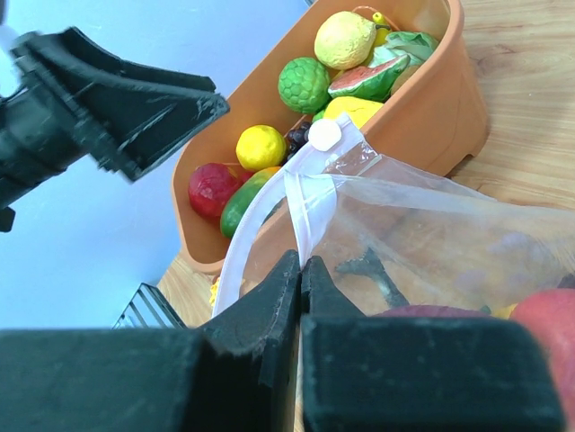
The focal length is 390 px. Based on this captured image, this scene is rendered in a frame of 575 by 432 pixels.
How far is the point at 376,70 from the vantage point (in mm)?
419

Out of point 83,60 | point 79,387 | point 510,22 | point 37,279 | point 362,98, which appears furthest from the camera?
point 37,279

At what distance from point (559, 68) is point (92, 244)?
0.797 meters

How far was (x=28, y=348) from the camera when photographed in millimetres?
34

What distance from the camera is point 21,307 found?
726mm

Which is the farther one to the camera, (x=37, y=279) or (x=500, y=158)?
(x=37, y=279)

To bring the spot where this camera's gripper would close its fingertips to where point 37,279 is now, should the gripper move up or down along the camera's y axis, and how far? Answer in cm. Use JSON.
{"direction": "down", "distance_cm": 9.7}

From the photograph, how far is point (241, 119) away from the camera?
22.66 inches

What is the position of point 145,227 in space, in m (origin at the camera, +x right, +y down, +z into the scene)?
(-0.285, 0.023, 0.808)

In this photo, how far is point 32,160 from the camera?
27.6cm

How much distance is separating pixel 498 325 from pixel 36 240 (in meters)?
0.818

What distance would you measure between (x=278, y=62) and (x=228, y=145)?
0.142 metres

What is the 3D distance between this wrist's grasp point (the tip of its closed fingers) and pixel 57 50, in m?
0.202

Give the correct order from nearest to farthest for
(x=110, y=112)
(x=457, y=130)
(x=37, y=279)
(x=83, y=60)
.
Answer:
(x=110, y=112)
(x=83, y=60)
(x=457, y=130)
(x=37, y=279)

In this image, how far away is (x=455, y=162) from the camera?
42.3 cm

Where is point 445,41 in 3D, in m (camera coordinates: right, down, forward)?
(0.135, -0.149, 0.317)

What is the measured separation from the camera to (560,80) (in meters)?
0.411

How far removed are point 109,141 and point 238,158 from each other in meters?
0.319

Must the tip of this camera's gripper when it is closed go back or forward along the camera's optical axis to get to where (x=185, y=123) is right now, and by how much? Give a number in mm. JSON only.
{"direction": "forward", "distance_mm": 129}

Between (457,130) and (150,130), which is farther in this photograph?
(457,130)

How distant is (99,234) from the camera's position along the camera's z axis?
0.764 meters

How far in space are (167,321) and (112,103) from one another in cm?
53.2

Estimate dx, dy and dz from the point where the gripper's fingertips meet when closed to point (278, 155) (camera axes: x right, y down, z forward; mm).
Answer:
(-17, -103, 398)

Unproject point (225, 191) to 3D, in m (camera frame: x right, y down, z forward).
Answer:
(-0.080, -0.033, 0.523)

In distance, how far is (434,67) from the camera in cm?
31.8

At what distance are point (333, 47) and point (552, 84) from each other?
0.868 feet

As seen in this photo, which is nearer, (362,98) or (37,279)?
(362,98)
